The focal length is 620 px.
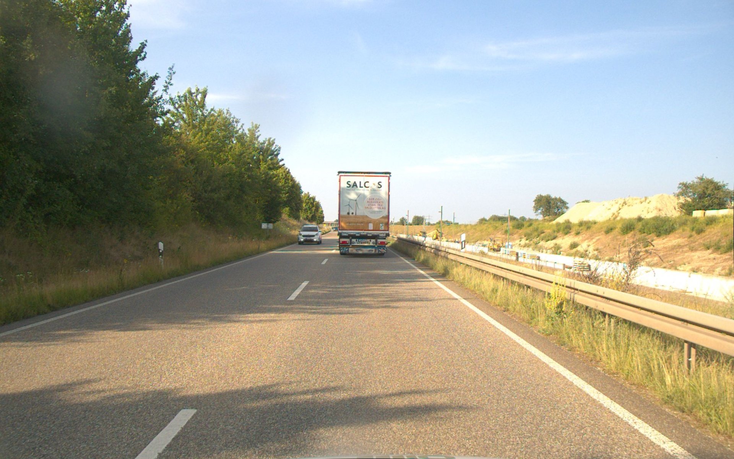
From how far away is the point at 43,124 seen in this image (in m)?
16.9

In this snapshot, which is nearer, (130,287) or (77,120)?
(130,287)

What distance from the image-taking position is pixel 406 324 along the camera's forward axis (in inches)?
386

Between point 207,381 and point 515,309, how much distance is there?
6482 millimetres

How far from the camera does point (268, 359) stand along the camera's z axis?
7.17 m

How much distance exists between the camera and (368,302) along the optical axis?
12.6 meters

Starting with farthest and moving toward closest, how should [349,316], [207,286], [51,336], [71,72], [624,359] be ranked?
[71,72] → [207,286] → [349,316] → [51,336] → [624,359]

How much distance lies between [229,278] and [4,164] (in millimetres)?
6684

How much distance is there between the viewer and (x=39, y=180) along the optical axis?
1944 cm

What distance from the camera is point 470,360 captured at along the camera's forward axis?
24.0 feet

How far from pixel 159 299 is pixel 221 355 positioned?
6469 mm

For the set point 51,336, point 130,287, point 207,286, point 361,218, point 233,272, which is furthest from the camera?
point 361,218

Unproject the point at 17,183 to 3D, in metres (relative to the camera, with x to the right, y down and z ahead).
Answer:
(-10.16, -1.16, 17.63)

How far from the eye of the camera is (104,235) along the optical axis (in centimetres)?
2370

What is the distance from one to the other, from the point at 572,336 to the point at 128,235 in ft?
70.3

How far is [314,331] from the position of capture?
9.10m

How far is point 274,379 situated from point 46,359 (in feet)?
9.56

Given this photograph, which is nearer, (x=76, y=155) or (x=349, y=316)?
(x=349, y=316)

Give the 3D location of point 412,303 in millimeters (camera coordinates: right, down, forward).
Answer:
(796, 1506, 12479)

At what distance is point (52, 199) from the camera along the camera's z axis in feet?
62.8

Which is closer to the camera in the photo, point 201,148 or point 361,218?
point 361,218

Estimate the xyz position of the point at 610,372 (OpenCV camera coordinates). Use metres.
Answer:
(2.58, 1.51, 6.69)

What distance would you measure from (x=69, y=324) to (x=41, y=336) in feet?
3.04
